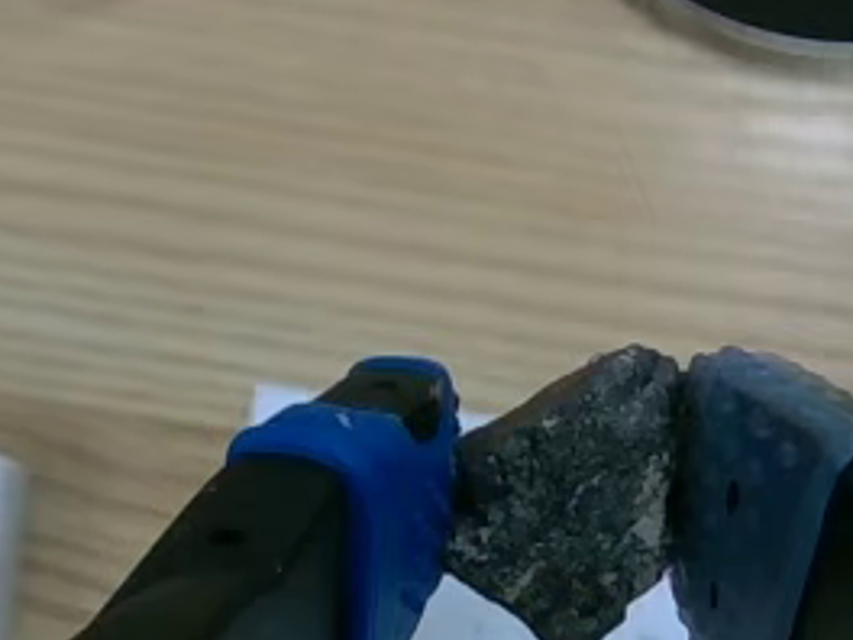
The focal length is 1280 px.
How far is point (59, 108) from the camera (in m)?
0.19
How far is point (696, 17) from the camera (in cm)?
18.2
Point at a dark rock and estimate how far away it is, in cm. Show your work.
Pixel: (563, 480)
Endpoints: (458, 491), (667, 505)
Span in pixels = √((667 - 458)² + (505 - 491)²) = 209 px
Real span ≈ 2.2 cm
Distance = focal length · real span / span in pixels = 1280 · 2.2 / 209 = 13.5 cm
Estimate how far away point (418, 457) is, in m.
0.12
